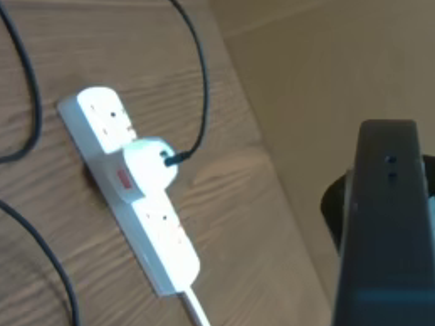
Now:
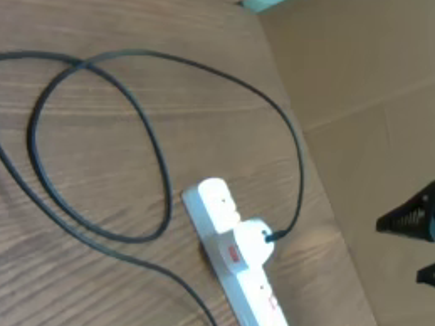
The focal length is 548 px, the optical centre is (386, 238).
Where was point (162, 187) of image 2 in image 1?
[27, 94]
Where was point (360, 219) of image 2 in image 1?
[291, 143]
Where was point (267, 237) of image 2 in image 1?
[168, 160]
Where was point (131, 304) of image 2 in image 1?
out of view
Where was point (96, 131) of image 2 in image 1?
out of view
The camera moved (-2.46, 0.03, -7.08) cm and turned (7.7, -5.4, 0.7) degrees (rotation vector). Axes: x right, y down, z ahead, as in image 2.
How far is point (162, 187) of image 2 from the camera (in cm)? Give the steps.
Same point in image 1: (27, 94)
Lens distortion: too large to triangulate
Depth by eye ~ 55.3 cm
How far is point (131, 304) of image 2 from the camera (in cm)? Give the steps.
Same point in image 1: out of view, so can't triangulate
Depth by eye ~ 47.0 cm
